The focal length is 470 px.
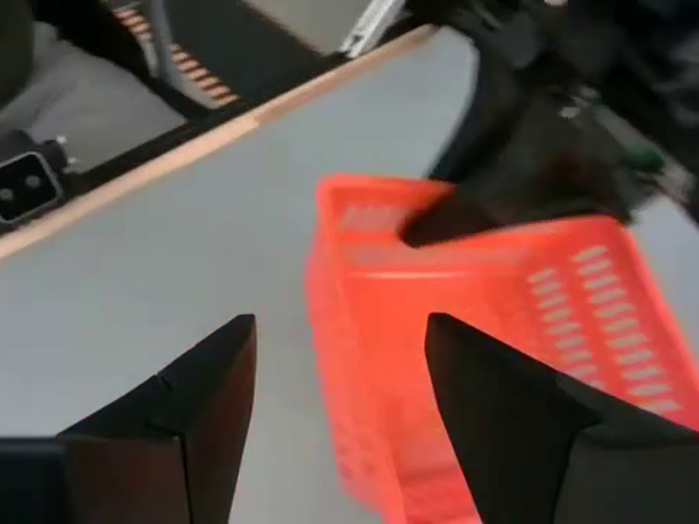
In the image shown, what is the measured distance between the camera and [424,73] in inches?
19.77

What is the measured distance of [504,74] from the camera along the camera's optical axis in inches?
7.05

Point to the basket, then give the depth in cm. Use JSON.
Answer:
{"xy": [514, 303], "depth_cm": 27.2}

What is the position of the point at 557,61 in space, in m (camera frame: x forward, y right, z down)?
(0.168, 0.070, -0.069)

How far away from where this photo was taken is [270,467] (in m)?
0.260

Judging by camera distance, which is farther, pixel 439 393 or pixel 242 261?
pixel 242 261

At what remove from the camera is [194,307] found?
308 millimetres

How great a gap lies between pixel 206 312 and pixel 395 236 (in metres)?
0.157

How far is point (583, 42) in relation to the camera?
0.513ft

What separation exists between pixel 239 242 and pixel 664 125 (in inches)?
10.27

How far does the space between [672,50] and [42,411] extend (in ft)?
1.081

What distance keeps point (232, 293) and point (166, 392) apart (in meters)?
0.259

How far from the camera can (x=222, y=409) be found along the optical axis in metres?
0.072

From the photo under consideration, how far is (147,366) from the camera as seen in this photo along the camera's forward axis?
28.0 centimetres

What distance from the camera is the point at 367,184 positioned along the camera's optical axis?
0.581 ft

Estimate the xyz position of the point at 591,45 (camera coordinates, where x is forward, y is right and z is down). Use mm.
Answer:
(154, 75, -68)

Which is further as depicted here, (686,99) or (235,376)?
(686,99)

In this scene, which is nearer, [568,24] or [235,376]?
[235,376]
